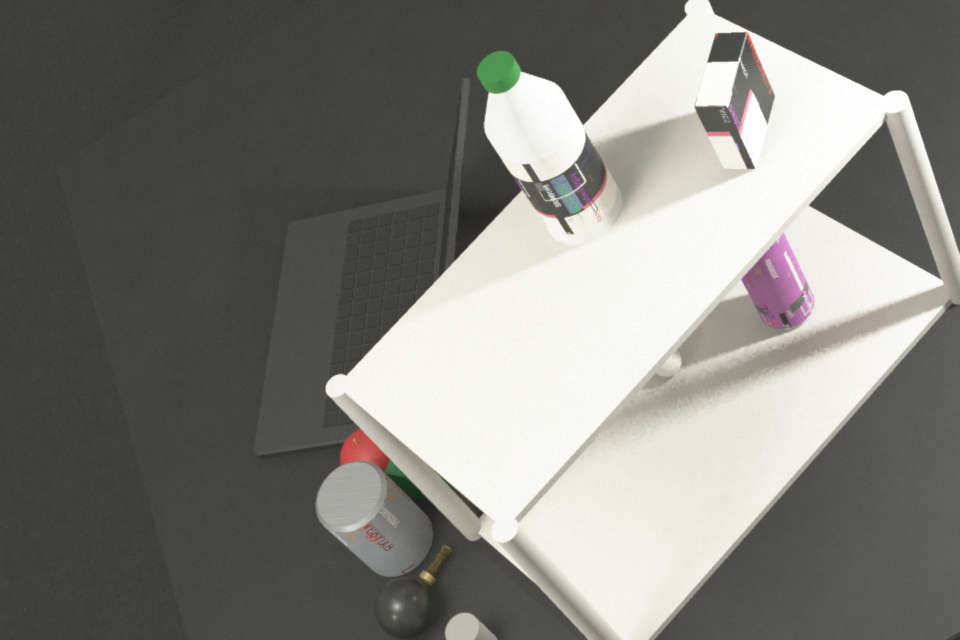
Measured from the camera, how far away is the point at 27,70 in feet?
12.345

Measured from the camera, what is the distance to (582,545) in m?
1.537

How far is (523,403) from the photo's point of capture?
4.264 feet

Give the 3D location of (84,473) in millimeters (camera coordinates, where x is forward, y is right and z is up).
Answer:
(3037, -717, -278)

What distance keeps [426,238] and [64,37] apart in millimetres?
2218

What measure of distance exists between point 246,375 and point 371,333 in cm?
15.9

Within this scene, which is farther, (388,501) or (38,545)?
(38,545)

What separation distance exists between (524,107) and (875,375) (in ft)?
1.522

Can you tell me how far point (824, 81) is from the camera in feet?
4.418

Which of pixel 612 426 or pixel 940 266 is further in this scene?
pixel 612 426

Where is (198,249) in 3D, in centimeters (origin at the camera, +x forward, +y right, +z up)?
(196.6, -33.0, 8.3)

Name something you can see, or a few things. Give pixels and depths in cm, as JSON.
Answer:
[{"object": "bolt", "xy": [435, 566], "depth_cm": 158.7}, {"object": "bottle", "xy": [548, 152], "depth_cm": 126.8}]

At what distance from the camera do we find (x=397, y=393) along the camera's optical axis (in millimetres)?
1356

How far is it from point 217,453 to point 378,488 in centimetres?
31.3

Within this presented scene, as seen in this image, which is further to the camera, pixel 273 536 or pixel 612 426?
pixel 273 536

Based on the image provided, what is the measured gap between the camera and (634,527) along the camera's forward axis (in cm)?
152.5

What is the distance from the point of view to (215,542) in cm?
172.4

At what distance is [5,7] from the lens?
3.930 m
